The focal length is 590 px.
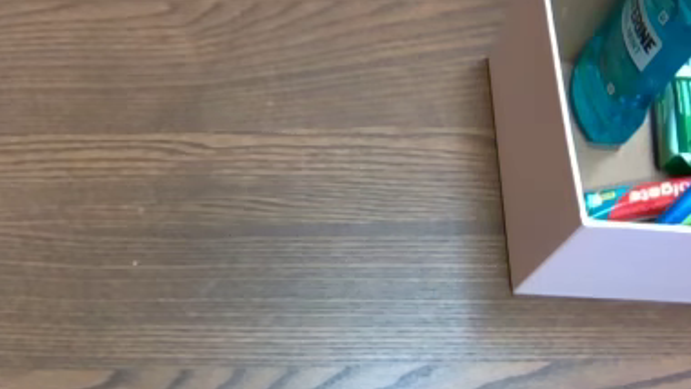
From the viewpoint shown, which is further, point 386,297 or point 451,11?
point 451,11

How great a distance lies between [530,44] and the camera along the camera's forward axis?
360mm

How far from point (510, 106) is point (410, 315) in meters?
0.150

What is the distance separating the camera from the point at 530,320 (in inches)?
14.16

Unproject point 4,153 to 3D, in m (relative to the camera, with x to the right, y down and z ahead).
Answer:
(-0.230, -0.028, 0.384)

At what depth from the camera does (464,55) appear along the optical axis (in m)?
0.452

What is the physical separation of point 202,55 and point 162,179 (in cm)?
10.6

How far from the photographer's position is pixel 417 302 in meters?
0.359

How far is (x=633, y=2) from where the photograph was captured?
363 mm

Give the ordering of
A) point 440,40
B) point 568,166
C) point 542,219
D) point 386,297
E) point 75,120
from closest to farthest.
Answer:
1. point 568,166
2. point 542,219
3. point 386,297
4. point 75,120
5. point 440,40

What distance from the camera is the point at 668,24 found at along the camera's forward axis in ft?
1.083

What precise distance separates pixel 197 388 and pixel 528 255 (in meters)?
0.202

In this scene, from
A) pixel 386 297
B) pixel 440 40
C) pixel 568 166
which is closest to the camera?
pixel 568 166

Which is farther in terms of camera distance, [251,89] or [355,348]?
[251,89]

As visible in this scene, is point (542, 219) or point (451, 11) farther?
point (451, 11)

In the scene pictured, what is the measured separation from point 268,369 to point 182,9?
283mm

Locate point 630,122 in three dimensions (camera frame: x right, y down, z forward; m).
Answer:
(0.182, -0.046, 0.394)

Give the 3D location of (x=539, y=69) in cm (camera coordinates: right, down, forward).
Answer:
(10.8, -7.0, 34.4)

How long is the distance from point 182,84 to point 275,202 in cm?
11.7

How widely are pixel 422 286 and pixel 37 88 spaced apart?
0.302 meters

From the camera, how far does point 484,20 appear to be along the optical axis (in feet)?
1.538

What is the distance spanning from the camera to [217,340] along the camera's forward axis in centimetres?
33.8

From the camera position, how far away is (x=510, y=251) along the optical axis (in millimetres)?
375
